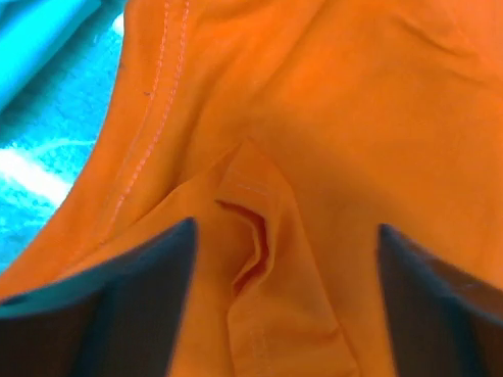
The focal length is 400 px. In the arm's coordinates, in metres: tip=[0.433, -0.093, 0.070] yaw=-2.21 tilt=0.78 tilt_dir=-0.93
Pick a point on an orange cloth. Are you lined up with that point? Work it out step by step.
Orange cloth: pixel (317, 90)
Spot straight below the gripper: (263, 206)
Gap right in the image ≈ 0.028 m
Gap up in the image ≈ 0.056 m
Image right, in the arm's axes = (cos(yaw), sin(yaw)) = (cos(-2.21), sin(-2.21)) = (-0.597, -0.803)
Image up, in the arm's axes = (-sin(yaw), cos(yaw)) = (0.803, -0.597)
Move = gap right · image right + gap up · image up = 0.028 · (-0.597, -0.803) + 0.056 · (0.803, -0.597) = (0.028, -0.056) m
Target = tip + move = (0.433, -0.093) + (0.028, -0.056) = (0.461, -0.149) m
Distance to move = √(0.028² + (-0.056)²) = 0.063 m
Lined up (within 0.02 m)? 0.063 ≥ 0.02, so no
